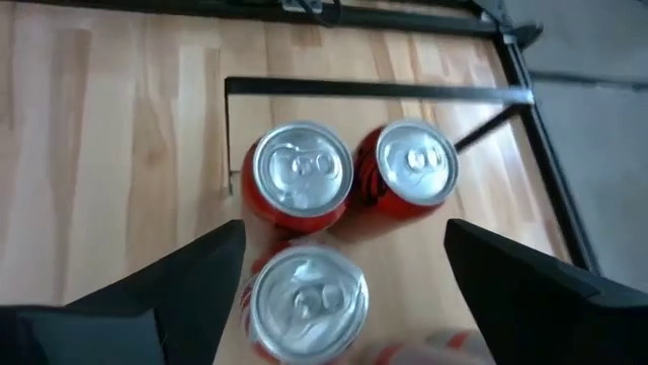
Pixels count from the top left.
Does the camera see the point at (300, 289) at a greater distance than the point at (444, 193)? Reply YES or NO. NO
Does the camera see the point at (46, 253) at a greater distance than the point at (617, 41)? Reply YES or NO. NO
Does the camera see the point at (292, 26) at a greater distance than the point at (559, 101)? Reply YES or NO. NO
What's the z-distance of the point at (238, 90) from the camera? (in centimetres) 17.0
